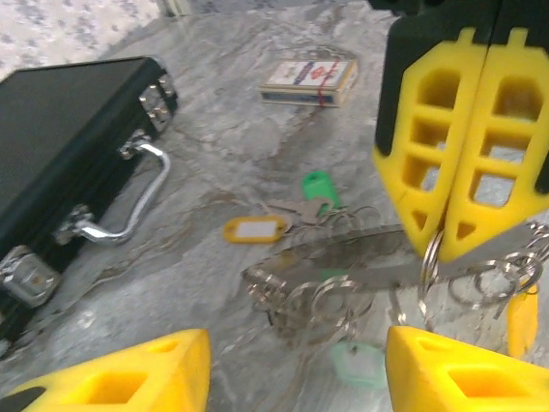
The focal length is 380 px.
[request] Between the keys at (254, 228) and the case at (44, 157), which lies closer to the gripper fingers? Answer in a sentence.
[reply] That would be the keys.
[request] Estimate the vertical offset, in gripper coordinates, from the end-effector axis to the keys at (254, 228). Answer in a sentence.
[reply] Move the gripper 6.4 cm down.
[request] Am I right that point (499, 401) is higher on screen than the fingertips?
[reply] No.
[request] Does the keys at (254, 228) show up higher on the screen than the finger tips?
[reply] Yes.
